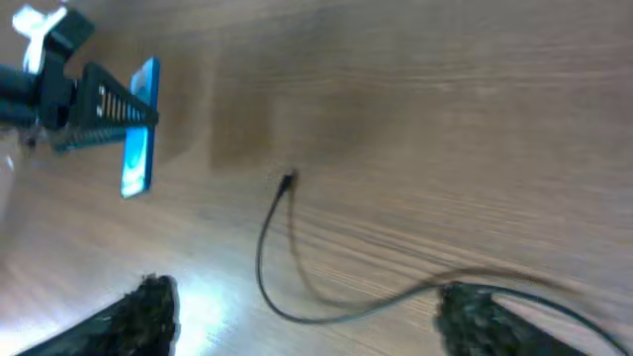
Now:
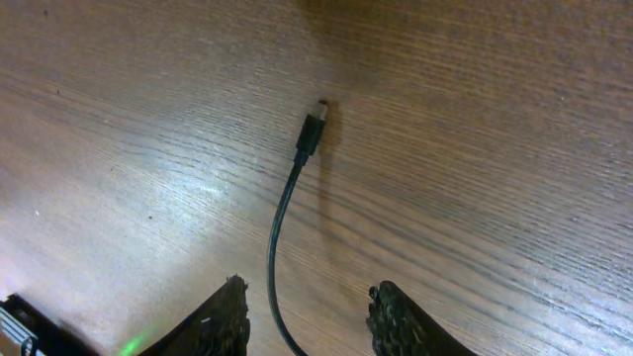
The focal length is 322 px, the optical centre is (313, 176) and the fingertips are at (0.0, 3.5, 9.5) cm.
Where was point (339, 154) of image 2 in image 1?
[302, 193]
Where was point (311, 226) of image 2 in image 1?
[283, 235]
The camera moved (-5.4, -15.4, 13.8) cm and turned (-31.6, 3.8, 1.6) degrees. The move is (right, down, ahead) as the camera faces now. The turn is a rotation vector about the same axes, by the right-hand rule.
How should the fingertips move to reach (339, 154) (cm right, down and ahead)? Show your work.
Match in image 1: (302, 193)
Lens distortion: small
Corrected for the turn = (302, 193) rotated by (31.6, -3.8, -1.6) degrees = (275, 1)
Disparity in y = 1 − 154 = -153 px
Pixels from centre = 1 − 176 = -175 px
Depth = (focal length × move down − pixels from centre × move ahead) / disparity = (322 × (-15.4) − (-175) × 13.8) / (-153) = (-4958.8 − (-2415)) / (-153) = -2543.8 / (-153) = 16.6 cm
Right of the camera = (x − centre x) × depth / focal length = (339 − 313) × 16.6 / 322 = 1.3 cm
Down from the camera = (y − centre y) × depth / focal length = (154 − 176) × 16.6 / 322 = -1.1 cm
Offset = (right, down, depth) − fingertips = (1.3, -1.1, 16.6) − (0.0, 3.5, 9.5) = (1.3, -4.6, 7.1) cm
Between the fingers? no
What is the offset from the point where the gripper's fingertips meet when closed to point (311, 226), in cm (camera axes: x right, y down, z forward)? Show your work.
Match in image 1: (283, 235)
Lens distortion: small
Corrected for the turn = (283, 235) rotated by (31.6, -3.8, -1.6) degrees = (258, 52)
Disparity in y = 52 − 226 = -174 px
Pixels from centre = 52 − 176 = -124 px
Depth = (focal length × move down − pixels from centre × move ahead) / disparity = (322 × (-15.4) − (-124) × 13.8) / (-174) = (-4958.8 − (-1711.2)) / (-174) = -3247.6 / (-174) = 18.7 cm
Right of the camera = (x − centre x) × depth / focal length = (311 − 313) × 18.7 / 322 = -0.1 cm
Down from the camera = (y − centre y) × depth / focal length = (226 − 176) × 18.7 / 322 = 2.9 cm
Offset = (right, down, depth) − fingertips = (-0.1, 2.9, 18.7) − (0.0, 3.5, 9.5) = (-0.1, -0.6, 9.2) cm
Between the fingers? no
